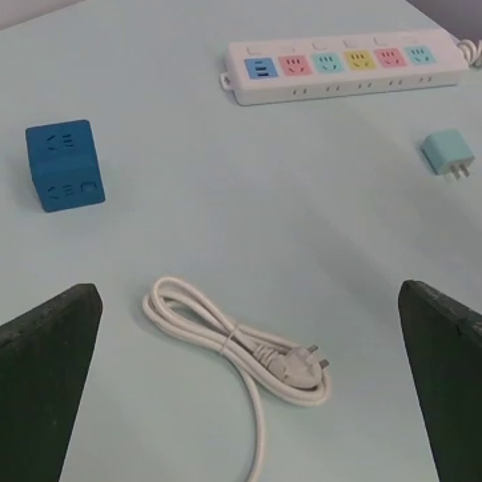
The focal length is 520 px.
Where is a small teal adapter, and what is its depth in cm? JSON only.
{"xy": [445, 155], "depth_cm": 58.9}
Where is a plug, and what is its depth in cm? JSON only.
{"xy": [296, 368], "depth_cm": 42.5}
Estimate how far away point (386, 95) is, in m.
0.648
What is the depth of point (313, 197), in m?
0.553
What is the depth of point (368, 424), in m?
0.439
